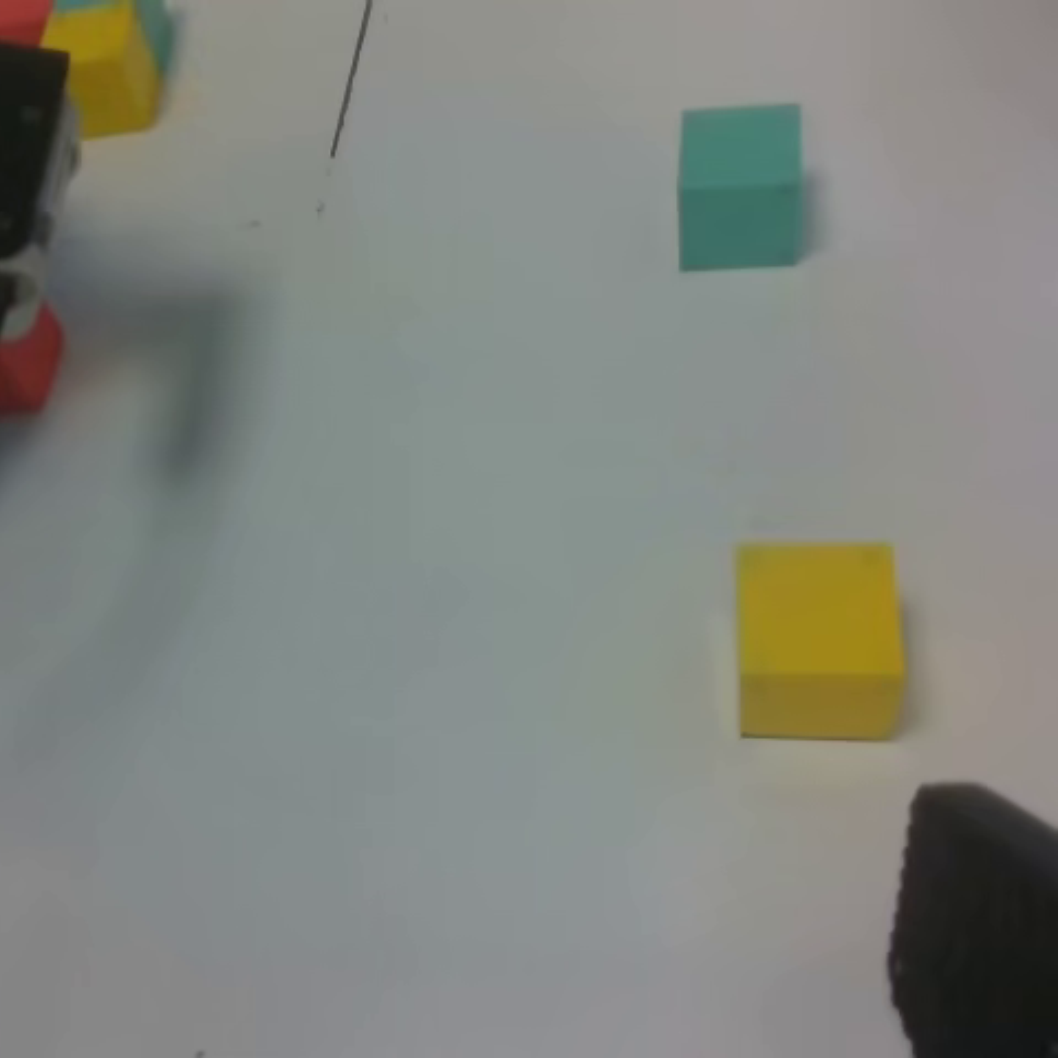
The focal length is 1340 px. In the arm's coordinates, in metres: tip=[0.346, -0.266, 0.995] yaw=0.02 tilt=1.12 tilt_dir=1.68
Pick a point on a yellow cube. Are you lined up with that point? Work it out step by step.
Yellow cube: pixel (818, 642)
Spot straight below the gripper: below the image
Offset right in the image ~ 0.090 m
Offset up in the image ~ 0.140 m
Image right, in the arm's axes = (cos(yaw), sin(yaw)) = (cos(0.02), sin(0.02)) = (1.000, 0.020)
Image up, in the arm's axes = (-sin(yaw), cos(yaw)) = (-0.020, 1.000)
Move = offset right * image right + offset up * image up = 0.090 * (1.000, 0.020) + 0.140 * (-0.020, 1.000) = (0.087, 0.142) m
New position = tip + move = (0.346, -0.266) + (0.087, 0.142) = (0.433, -0.124) m
Length of the move = sqrt(0.087**2 + 0.142**2) = 0.167 m
Lined up (within 0.02 m)? 0.167 >= 0.02, so no
